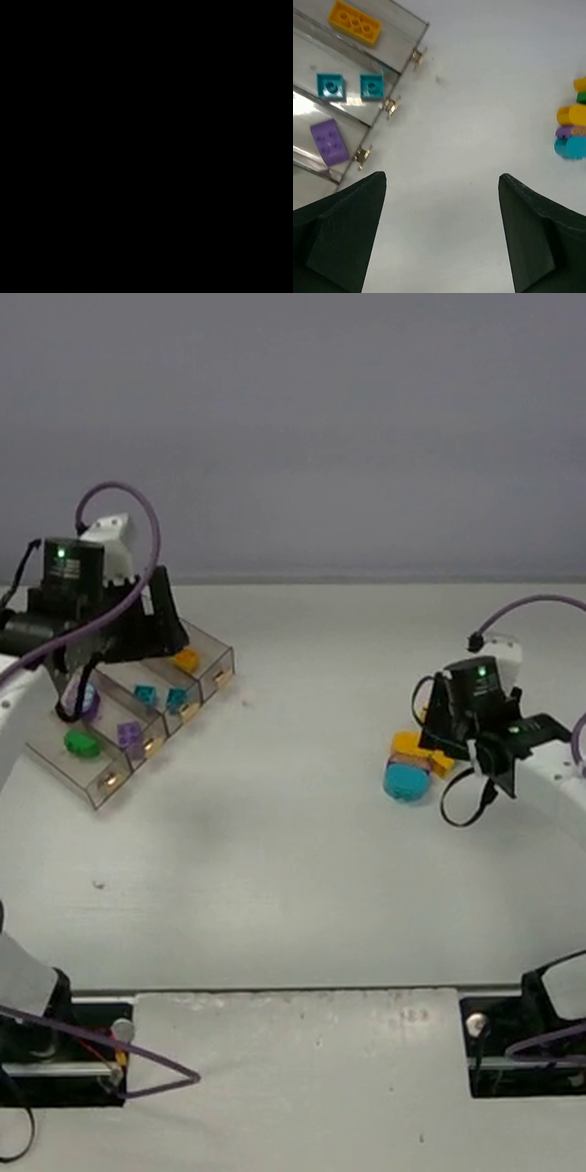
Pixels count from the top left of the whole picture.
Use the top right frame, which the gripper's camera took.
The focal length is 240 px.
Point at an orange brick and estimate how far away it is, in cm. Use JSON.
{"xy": [354, 22], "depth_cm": 32.6}
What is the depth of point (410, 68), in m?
0.369
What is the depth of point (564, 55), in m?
0.452
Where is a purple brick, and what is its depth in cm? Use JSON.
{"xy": [330, 142], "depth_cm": 31.6}
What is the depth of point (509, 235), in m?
0.120
